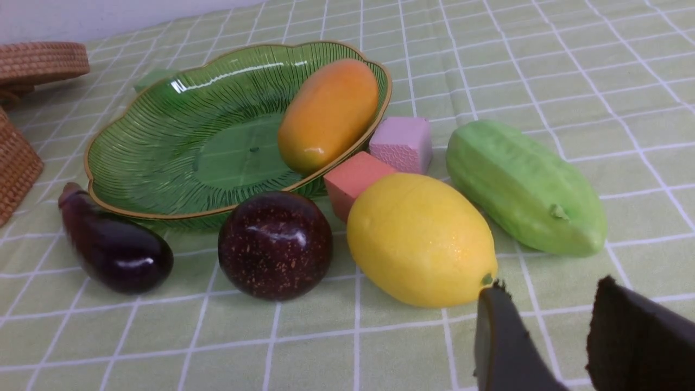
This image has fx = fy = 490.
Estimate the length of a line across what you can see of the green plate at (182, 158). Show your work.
Physical span ~ 24.3 cm
Edge pixels: (89, 183), (391, 86)
Span in pixels = sqrt((391 - 89)**2 + (183 - 86)**2) = 317 px
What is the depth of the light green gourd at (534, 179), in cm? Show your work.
Physical span ~ 5.4 cm
Edge pixels: (502, 228), (553, 152)
Span in pixels = sqrt((553 - 502)**2 + (228 - 152)**2) = 92 px
Distance from the camera = focal length * physical span / span in pixels = 490 * 5.4 / 92 = 28.8 cm
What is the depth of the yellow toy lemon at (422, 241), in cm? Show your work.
Physical span ~ 6.8 cm
Edge pixels: (381, 288), (463, 196)
Span in pixels = sqrt((463 - 381)**2 + (288 - 196)**2) = 123 px
Distance from the camera = focal length * physical span / span in pixels = 490 * 6.8 / 123 = 27.1 cm
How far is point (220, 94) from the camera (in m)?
0.487
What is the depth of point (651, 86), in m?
0.404
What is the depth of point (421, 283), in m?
0.255
